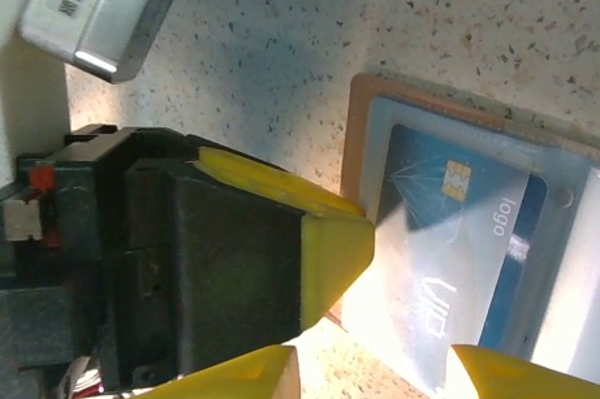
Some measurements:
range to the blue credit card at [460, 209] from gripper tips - 72 millimetres.
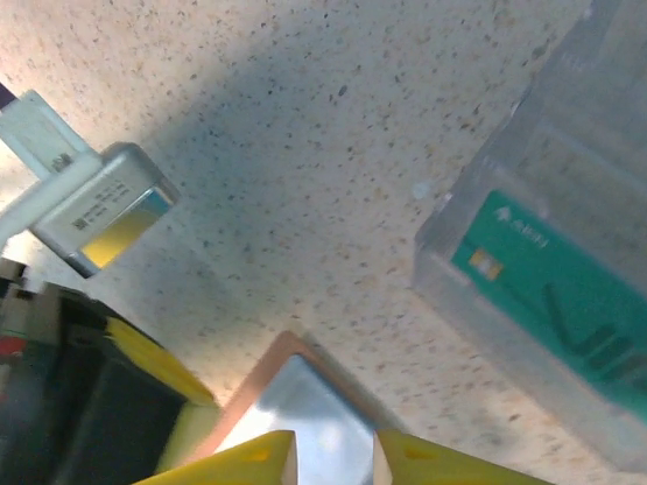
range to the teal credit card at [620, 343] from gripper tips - 96 millimetres.
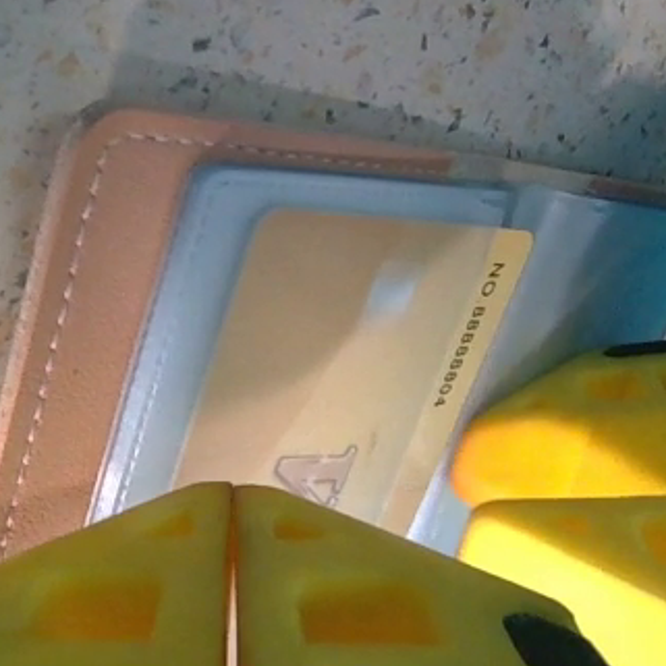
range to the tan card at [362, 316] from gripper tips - 33 millimetres.
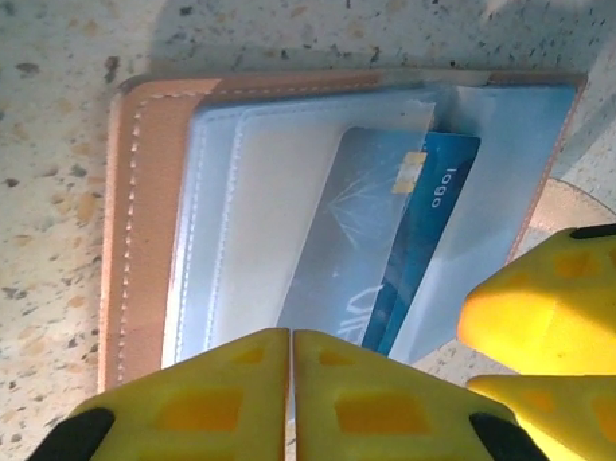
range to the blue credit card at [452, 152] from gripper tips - 69 millimetres.
